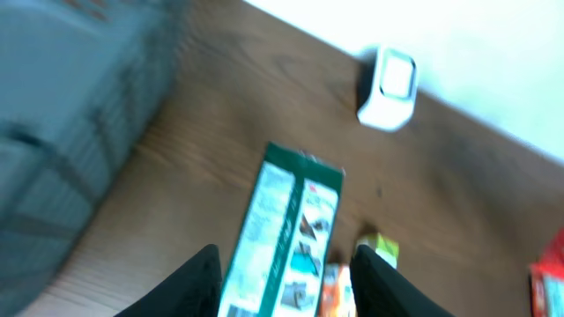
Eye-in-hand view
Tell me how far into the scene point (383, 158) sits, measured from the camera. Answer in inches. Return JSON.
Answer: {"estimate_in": 21.1}
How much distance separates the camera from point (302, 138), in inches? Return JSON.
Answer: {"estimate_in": 19.0}
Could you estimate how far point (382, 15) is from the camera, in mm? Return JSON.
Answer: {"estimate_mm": 508}
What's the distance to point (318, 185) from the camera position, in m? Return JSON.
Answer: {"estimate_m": 0.457}
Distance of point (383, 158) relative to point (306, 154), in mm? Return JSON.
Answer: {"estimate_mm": 162}
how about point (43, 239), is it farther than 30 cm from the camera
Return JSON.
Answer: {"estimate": false}
